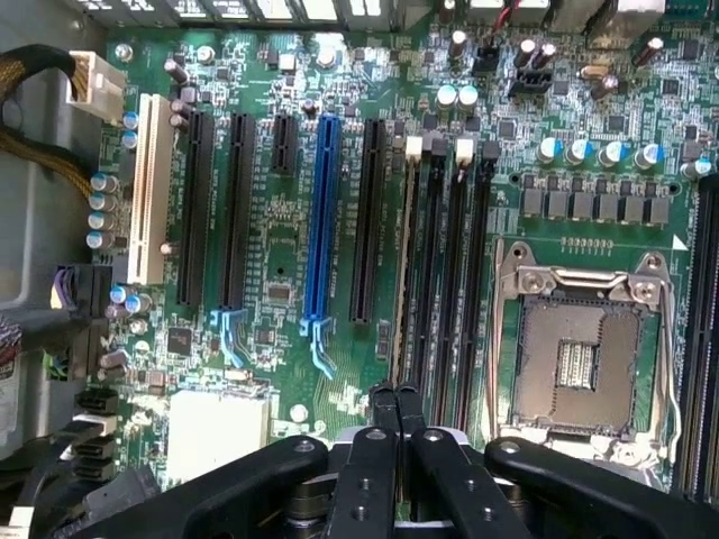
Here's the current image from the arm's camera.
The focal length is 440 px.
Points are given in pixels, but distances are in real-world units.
The estimated distance from point [482, 233] to point [92, 288] is 0.178 m.
The distance between the lens and point [482, 233] is 0.192 m.
The picture puts point [288, 241] at a depth of 0.206 m.
Looking through the camera, point [92, 288] is about 0.202 m away.
